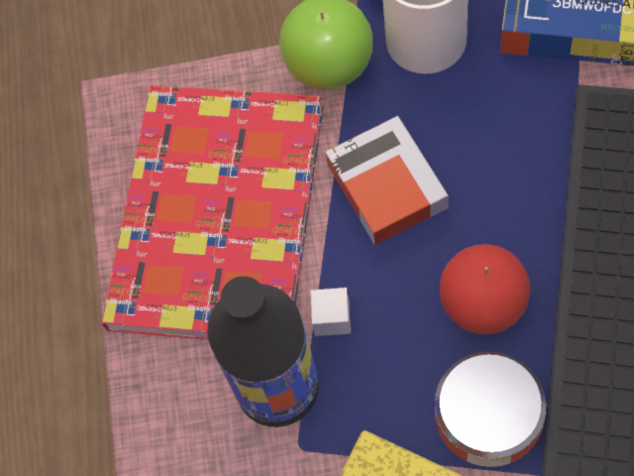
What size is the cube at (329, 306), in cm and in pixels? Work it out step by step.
Actual span ≈ 3.8 cm
Endpoints: (328, 289), (332, 334)
Span in the image = √((332 − 328)² + (334 − 289)²) = 45 px
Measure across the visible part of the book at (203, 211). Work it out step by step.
Actual span ≈ 15.8 cm
Endpoints: (126, 201), (306, 226)
Span in the image = √((306 − 126)² + (226 − 201)²) = 182 px
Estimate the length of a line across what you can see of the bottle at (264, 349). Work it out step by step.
Actual span ≈ 6.5 cm
Endpoints: (223, 370), (304, 330)
Span in the image = √((304 − 223)² + (370 − 330)²) = 90 px
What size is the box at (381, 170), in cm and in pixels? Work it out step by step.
Actual span ≈ 9.2 cm
Endpoints: (360, 134), (414, 224)
Span in the image = √((414 − 360)² + (224 − 134)²) = 105 px
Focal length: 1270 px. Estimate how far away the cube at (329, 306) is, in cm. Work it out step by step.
Distance = focal length × actual span ÷ span in the image = 1270 × 3.8 ÷ 45 = 107.2 cm
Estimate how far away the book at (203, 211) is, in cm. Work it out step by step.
Distance = focal length × actual span ÷ span in the image = 1270 × 15.8 ÷ 182 = 110.3 cm
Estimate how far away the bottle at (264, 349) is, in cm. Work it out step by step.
Distance = focal length × actual span ÷ span in the image = 1270 × 6.5 ÷ 90 = 91.7 cm
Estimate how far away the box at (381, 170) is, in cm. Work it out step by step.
Distance = focal length × actual span ÷ span in the image = 1270 × 9.2 ÷ 105 = 111.3 cm
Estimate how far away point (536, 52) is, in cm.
113.1
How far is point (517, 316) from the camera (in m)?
0.999
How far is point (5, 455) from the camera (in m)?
2.007
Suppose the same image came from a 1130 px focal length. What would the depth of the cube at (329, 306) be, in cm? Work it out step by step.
Distance = focal length × actual span ÷ span in the image = 1130 × 3.8 ÷ 45 = 95.4 cm
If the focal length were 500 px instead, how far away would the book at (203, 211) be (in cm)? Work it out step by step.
Distance = focal length × actual span ÷ span in the image = 500 × 15.8 ÷ 182 = 43.4 cm
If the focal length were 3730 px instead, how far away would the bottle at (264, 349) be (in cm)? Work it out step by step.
Distance = focal length × actual span ÷ span in the image = 3730 × 6.5 ÷ 90 = 269.4 cm
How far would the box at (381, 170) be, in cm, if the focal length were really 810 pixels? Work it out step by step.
Distance = focal length × actual span ÷ span in the image = 810 × 9.2 ÷ 105 = 71.0 cm
